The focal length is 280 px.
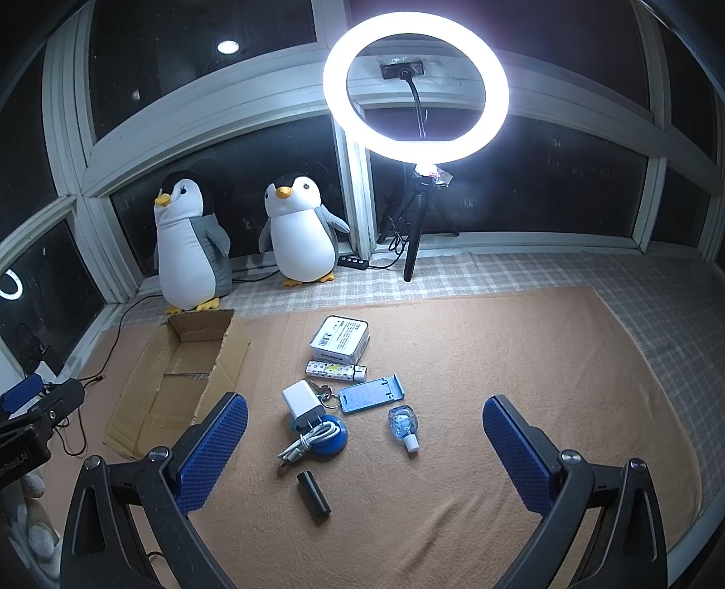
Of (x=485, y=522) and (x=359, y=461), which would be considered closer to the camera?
(x=485, y=522)

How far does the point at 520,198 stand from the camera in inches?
21.30

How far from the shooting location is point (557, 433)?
0.843ft

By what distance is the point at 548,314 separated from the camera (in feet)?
1.341

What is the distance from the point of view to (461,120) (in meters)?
0.411

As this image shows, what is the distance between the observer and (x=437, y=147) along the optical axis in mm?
367

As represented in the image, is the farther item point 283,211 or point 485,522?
point 283,211

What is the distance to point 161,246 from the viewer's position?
18.12 inches

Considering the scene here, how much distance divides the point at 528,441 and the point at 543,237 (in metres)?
0.696

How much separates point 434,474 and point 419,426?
63 mm

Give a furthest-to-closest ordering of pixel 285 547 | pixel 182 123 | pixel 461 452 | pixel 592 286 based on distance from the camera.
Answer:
pixel 592 286, pixel 182 123, pixel 461 452, pixel 285 547

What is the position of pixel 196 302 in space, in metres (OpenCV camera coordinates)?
(-0.355, -0.025, 0.518)

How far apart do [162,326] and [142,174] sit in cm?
39.4

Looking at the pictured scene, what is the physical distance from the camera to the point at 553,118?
0.376 m

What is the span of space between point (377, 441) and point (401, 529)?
0.107 m

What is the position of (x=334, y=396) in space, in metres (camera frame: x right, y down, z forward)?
(-0.038, 0.104, 0.346)

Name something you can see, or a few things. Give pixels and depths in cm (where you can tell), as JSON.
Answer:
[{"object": "white square box", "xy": [340, 340], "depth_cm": 38.7}, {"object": "white charger block", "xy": [302, 400], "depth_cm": 30.5}, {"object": "short black cylinder", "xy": [313, 491], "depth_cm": 24.0}, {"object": "flat blue plastic phone stand", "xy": [372, 393], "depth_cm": 34.0}, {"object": "glowing ring light", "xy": [416, 89]}, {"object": "small clear bottle", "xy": [403, 428]}]

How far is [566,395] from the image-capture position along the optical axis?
0.293m
